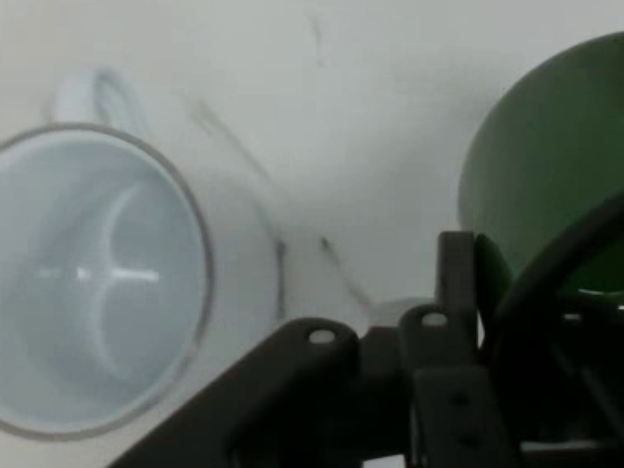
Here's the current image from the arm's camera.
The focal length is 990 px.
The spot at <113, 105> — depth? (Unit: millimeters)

~376mm

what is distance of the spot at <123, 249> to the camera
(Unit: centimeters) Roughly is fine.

~36cm

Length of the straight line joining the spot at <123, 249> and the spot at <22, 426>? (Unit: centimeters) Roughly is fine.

~9cm

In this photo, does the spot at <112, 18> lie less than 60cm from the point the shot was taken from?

yep

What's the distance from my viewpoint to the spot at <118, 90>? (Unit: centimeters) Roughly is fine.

~37cm

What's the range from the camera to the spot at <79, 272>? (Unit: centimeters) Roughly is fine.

~36cm

